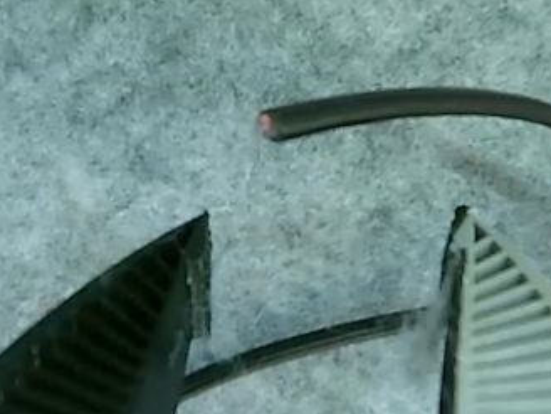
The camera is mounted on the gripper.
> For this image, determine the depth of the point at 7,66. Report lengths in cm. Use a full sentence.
Looking through the camera, the point at 7,66 is about 12.7cm away.
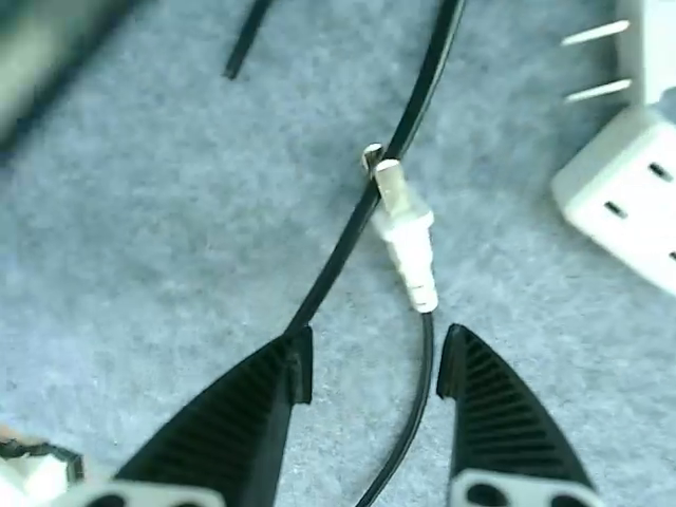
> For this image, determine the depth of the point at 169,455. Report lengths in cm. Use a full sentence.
Looking through the camera, the point at 169,455 is about 8.2cm away.
